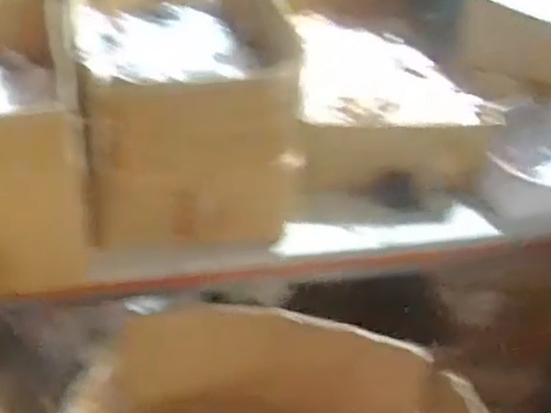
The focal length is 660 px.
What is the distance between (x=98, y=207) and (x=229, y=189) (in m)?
0.156

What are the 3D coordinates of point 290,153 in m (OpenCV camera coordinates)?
(0.015, -0.063, 0.791)

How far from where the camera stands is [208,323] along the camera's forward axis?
93.4cm

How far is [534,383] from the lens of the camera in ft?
5.139

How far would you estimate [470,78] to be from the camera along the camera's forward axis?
1096 mm

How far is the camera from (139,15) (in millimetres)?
921

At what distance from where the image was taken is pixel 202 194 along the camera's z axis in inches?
30.34

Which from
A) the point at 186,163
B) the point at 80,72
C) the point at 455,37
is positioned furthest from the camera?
the point at 455,37

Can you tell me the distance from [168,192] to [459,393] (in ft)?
1.216

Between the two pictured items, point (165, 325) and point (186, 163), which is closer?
point (186, 163)

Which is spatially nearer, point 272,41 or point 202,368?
point 272,41

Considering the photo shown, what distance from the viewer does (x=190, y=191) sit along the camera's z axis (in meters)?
0.765

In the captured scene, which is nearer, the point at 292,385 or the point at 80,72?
the point at 80,72

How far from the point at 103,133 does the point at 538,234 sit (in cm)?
64.3

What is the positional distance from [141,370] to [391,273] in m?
0.368

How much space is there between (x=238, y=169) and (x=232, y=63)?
0.545ft

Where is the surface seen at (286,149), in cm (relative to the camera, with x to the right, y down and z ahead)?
(1.0, -6.7, 78.2)

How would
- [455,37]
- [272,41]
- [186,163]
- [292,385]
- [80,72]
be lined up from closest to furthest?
[80,72] < [186,163] < [272,41] < [292,385] < [455,37]

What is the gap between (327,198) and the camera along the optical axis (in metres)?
0.887

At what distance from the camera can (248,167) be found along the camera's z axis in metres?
0.773

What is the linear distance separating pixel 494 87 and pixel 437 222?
0.958ft

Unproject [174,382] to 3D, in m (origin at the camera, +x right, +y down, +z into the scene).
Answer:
(-0.143, 0.246, 0.933)

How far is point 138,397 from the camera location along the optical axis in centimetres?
93.0
